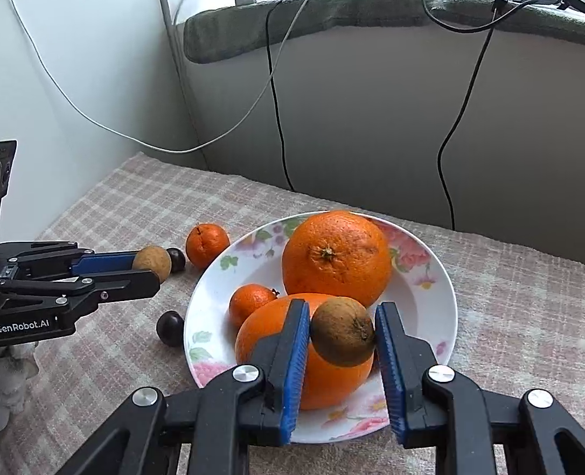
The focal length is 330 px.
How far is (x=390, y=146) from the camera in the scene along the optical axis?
39.2 cm

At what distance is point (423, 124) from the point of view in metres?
0.348

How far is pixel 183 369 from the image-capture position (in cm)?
22.7

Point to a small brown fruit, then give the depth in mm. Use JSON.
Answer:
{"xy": [342, 338], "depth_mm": 113}

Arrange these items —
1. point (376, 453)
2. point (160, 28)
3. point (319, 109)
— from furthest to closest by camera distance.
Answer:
point (160, 28) > point (319, 109) > point (376, 453)

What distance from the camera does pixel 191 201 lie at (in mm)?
381

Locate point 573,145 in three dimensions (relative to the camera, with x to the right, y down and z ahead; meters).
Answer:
(0.296, -0.098, 0.249)

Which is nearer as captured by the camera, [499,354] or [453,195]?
[499,354]

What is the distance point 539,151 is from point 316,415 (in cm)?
34.1

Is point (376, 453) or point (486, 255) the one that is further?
point (486, 255)

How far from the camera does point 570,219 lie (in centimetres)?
29.7

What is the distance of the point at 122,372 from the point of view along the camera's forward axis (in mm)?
230

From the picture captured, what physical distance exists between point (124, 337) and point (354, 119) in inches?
14.05

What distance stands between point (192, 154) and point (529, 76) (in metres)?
0.606

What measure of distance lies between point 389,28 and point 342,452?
0.388 metres

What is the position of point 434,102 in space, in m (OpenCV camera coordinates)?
(0.155, -0.152, 0.324)

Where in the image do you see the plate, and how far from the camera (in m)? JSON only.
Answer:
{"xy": [436, 275], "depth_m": 0.207}

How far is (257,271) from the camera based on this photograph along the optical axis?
0.260 m

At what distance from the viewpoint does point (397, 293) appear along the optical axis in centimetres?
22.1
